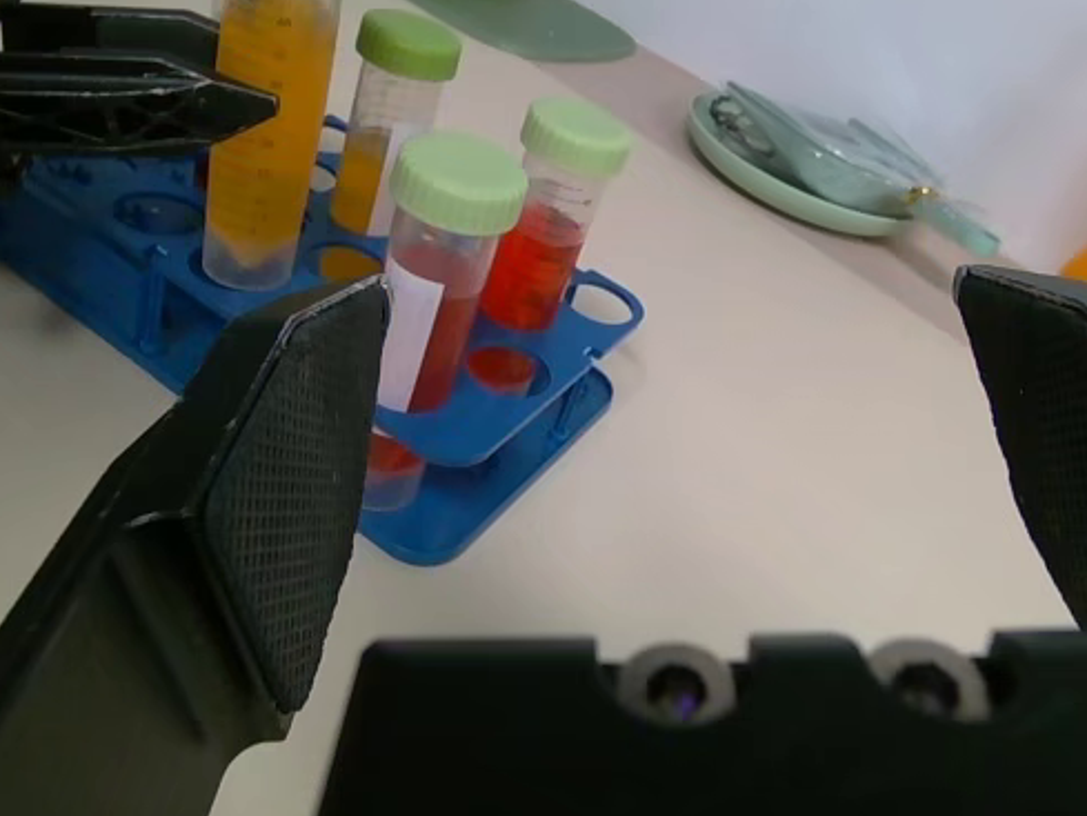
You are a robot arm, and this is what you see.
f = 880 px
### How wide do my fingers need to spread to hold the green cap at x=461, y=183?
3.2 cm.

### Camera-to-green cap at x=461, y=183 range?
21.5 cm.

